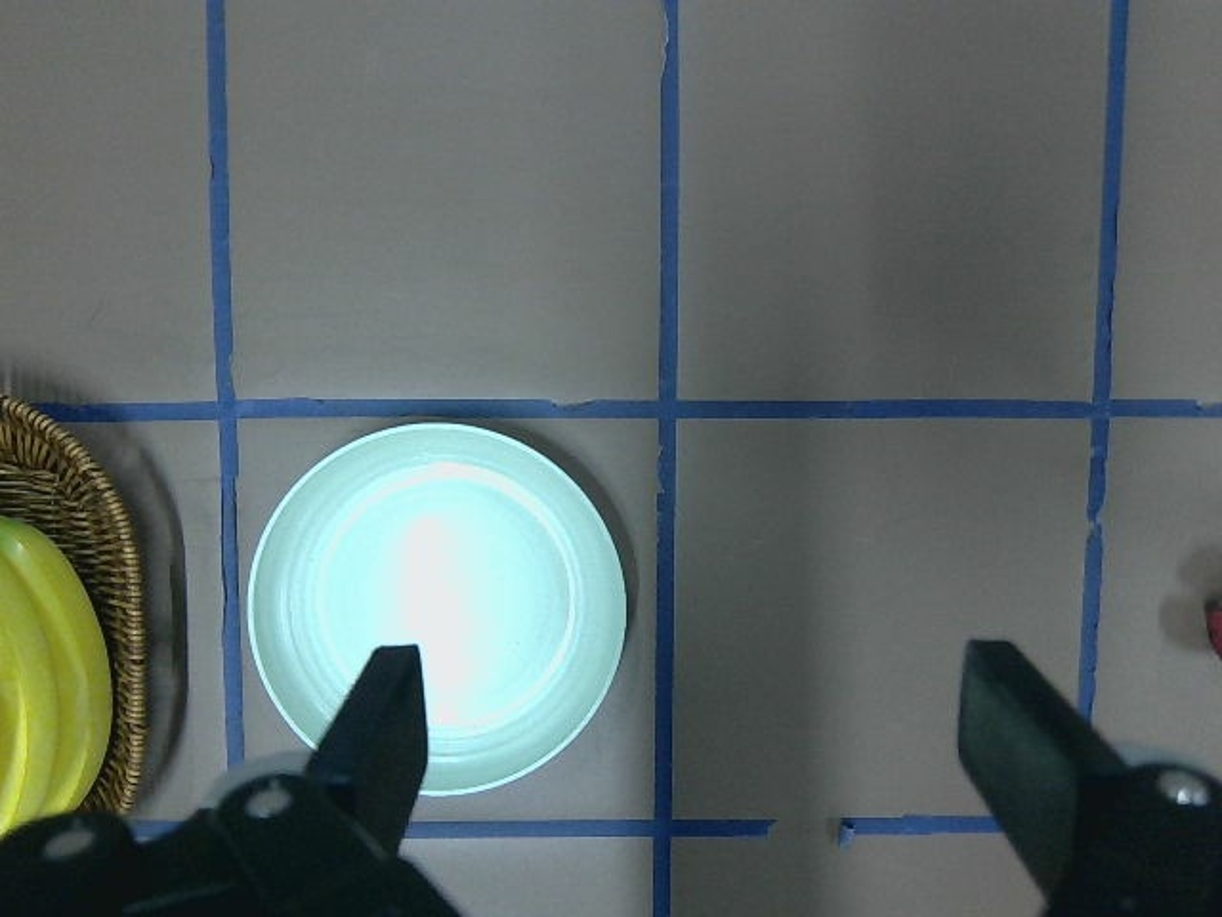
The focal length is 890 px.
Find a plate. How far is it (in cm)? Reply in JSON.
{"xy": [440, 535], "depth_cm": 48.2}
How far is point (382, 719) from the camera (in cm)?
12.3
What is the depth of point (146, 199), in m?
0.47
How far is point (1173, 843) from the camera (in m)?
0.09
